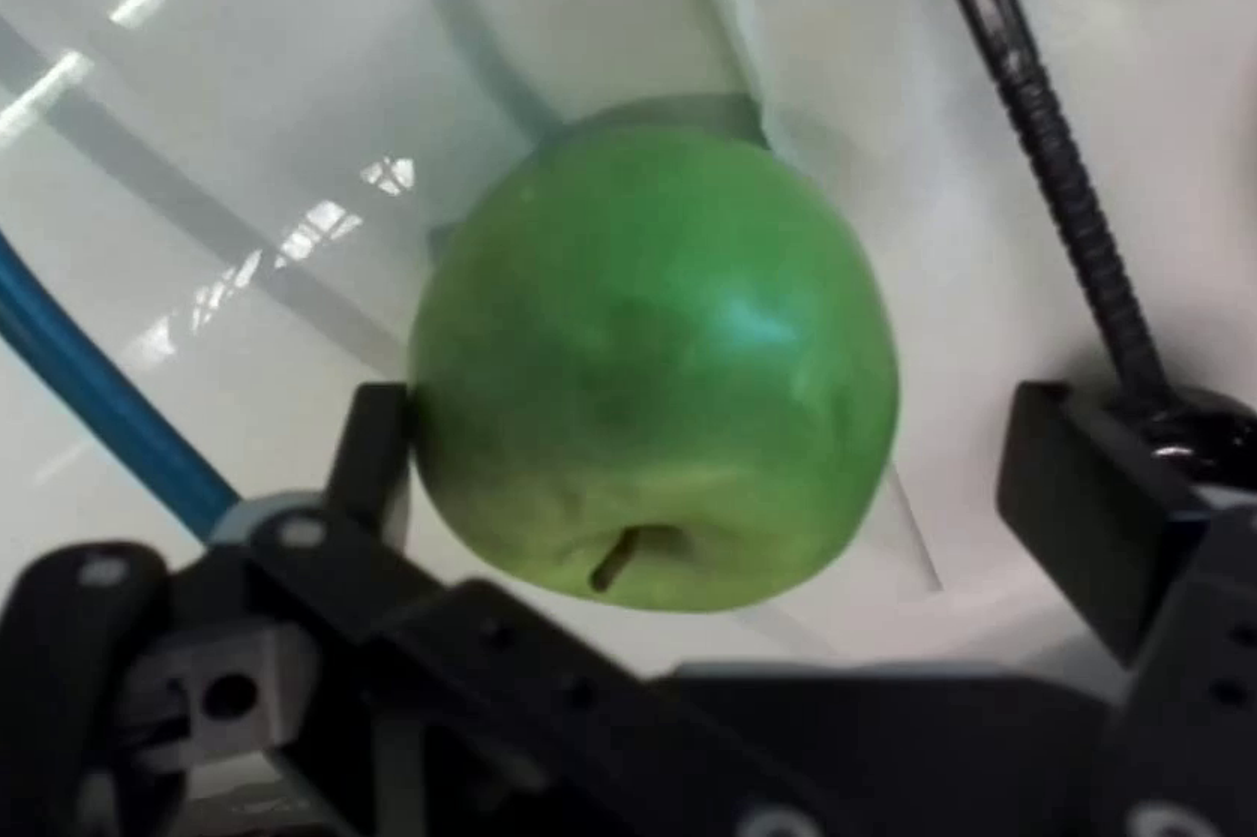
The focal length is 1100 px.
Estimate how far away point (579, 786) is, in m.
0.074
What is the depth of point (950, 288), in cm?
19.7
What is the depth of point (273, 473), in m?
0.224
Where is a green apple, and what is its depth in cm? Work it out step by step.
Pixel: (653, 363)
Edge pixels: (412, 357), (896, 380)
Size in pixels = sqrt((896 - 412)^2 + (380 - 357)^2) = 485 px
True size ≈ 6.6 cm
Distance = focal length * true size / size in pixels = 1100 * 6.6 / 485 = 15.0 cm
